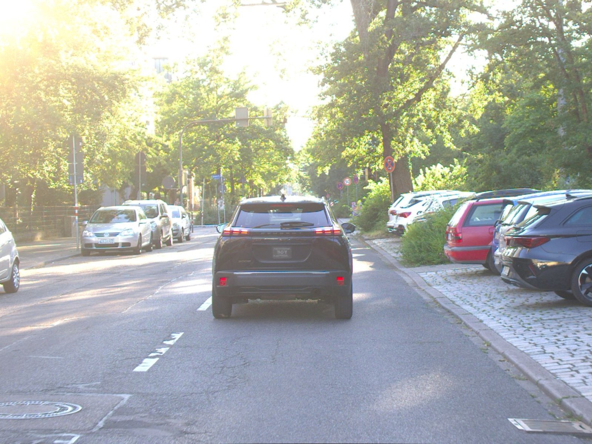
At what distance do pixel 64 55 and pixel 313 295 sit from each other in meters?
29.0

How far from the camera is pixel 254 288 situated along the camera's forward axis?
1494 centimetres

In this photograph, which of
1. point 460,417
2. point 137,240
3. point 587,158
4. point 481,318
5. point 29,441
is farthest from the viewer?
point 137,240

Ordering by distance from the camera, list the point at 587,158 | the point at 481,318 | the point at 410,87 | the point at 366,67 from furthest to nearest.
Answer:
the point at 410,87
the point at 366,67
the point at 587,158
the point at 481,318

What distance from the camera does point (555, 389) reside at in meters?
10.4

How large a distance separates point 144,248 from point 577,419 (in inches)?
1155

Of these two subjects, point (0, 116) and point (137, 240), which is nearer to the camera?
point (137, 240)

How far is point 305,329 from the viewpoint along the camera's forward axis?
570 inches

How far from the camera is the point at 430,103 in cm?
4297

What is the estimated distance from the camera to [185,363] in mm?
11447

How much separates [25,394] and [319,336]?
484 cm

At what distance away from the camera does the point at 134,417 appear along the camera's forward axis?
8.68 m

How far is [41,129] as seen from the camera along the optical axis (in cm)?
4063

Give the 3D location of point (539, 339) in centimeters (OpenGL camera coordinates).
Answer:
(262, -126, -1361)

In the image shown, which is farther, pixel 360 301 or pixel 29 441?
pixel 360 301

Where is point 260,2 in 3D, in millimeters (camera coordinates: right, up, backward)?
(-1246, 7660, -44619)

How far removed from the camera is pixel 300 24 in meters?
48.9

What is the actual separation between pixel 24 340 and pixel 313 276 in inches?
135

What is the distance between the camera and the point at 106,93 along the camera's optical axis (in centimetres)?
4094

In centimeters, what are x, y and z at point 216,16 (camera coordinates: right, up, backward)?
(-266, 683, -4241)

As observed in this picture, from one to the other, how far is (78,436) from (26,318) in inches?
345

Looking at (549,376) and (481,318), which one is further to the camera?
(481,318)

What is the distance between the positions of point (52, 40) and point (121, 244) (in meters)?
10.5
